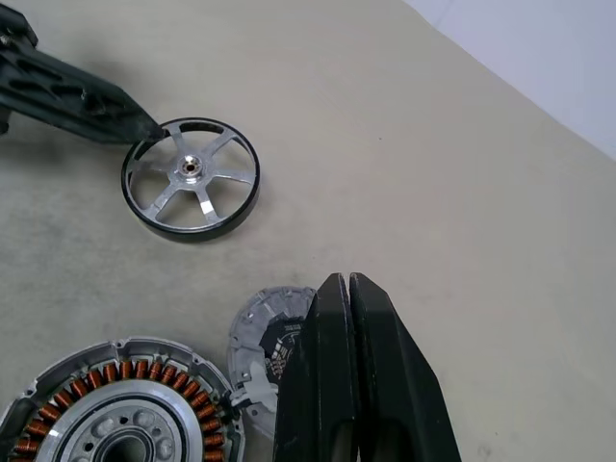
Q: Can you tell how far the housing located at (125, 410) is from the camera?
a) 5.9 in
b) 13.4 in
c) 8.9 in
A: a) 5.9 in
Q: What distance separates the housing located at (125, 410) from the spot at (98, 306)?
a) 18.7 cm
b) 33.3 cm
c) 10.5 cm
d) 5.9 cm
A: d) 5.9 cm
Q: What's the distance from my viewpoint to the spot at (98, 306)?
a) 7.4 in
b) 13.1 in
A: a) 7.4 in
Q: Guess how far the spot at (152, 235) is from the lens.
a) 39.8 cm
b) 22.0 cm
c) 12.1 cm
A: b) 22.0 cm
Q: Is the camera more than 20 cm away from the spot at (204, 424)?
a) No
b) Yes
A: a) No
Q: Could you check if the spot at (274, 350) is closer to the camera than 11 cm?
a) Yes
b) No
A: b) No
